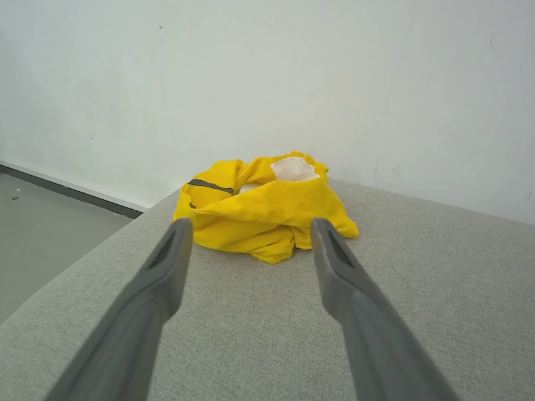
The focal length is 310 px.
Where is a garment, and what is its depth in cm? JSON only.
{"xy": [264, 210], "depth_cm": 27.9}
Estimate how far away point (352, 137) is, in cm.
61.3
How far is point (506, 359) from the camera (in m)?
0.219
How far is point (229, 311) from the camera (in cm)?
26.2
